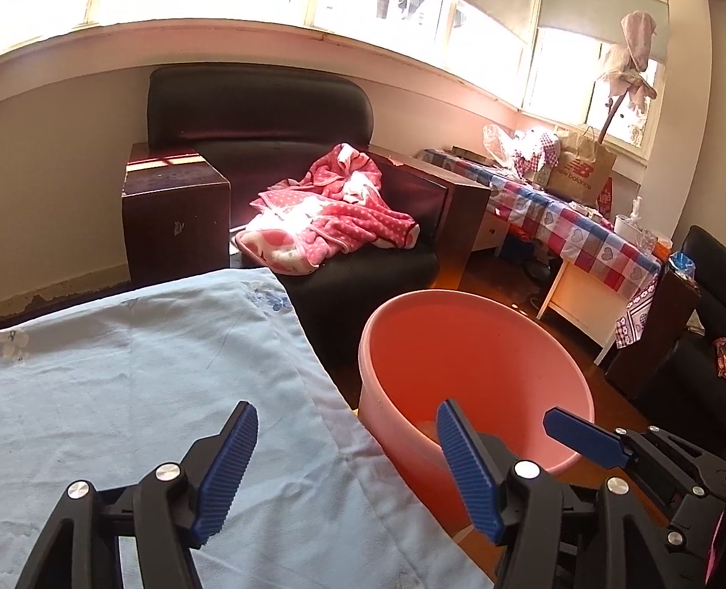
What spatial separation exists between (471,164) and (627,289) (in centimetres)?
96.1

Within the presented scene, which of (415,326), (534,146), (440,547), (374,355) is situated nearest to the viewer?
(440,547)

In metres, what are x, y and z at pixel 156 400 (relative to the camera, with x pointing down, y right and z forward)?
(0.080, -0.161, 0.215)

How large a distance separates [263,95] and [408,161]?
1.676ft

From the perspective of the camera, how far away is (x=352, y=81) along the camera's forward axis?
3.704 feet

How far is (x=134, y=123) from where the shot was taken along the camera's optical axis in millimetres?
810

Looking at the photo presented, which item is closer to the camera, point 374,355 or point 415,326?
point 374,355

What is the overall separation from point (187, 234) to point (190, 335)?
0.899 ft

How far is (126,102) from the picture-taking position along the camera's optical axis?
2.447 ft

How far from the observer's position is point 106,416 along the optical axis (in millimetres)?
187

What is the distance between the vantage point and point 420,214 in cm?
90.2

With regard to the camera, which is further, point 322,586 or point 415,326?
point 415,326

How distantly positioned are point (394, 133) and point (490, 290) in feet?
2.957

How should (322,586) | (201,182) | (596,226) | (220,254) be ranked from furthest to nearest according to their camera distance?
(596,226) > (220,254) > (201,182) > (322,586)

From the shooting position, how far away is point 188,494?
62 millimetres

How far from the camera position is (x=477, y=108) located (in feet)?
5.512

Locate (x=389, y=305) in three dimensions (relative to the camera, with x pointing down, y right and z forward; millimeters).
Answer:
(10, 24, 309)

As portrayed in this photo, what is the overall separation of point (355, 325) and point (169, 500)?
72.1cm

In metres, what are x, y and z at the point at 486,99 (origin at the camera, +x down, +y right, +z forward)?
(-1.181, 0.745, 1.667)

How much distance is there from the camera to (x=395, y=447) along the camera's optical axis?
0.700 ft

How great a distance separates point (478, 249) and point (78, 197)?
6.172 feet

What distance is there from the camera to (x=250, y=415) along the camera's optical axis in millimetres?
106

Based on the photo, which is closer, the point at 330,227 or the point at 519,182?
the point at 330,227
